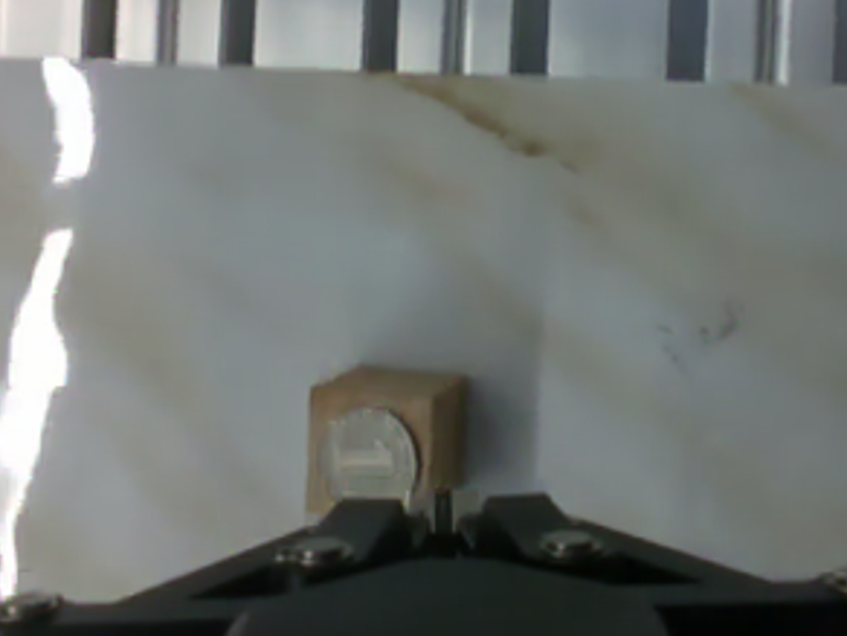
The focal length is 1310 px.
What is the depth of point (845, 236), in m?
0.319
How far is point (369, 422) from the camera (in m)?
0.308
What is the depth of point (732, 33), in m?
0.328
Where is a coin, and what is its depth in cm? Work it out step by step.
Location: (372, 454)
Edges: (320, 455), (415, 451)
Apparent span = sqrt((415 - 320)**2 + (455 - 451)**2) = 95 px
True span ~ 2.3 cm
Distance = focal length * true span / apparent span = 1310 * 2.3 / 95 = 31.7 cm
